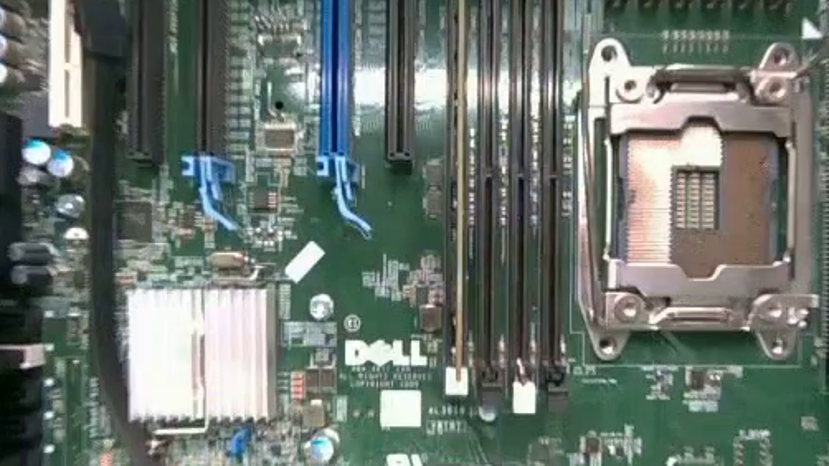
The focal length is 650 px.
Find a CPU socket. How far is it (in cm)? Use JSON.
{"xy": [694, 152], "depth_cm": 21.0}
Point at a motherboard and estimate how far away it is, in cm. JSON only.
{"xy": [502, 182], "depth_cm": 21.1}
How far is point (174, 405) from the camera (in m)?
0.204
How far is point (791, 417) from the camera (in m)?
0.214
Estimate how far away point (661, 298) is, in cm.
21.0
